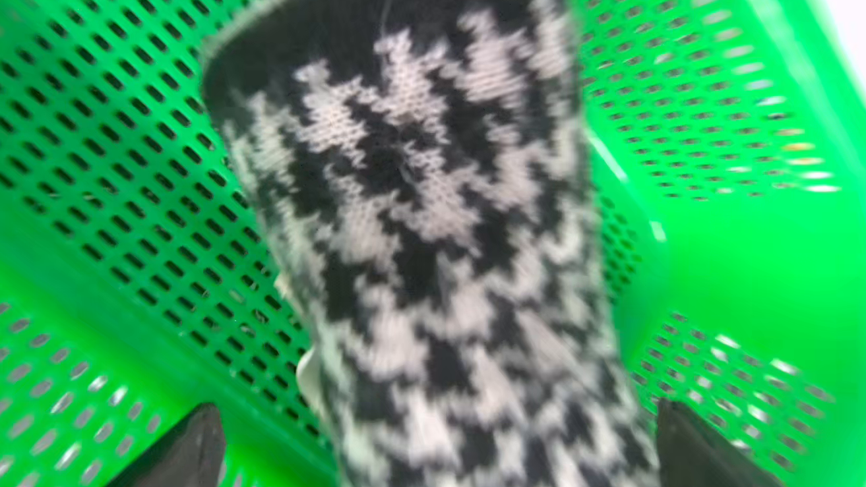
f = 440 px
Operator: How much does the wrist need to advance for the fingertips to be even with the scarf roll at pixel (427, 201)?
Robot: 3.1 centimeters
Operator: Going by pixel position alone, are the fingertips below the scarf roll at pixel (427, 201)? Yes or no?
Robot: yes
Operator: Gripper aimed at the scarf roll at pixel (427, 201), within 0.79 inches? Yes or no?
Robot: no
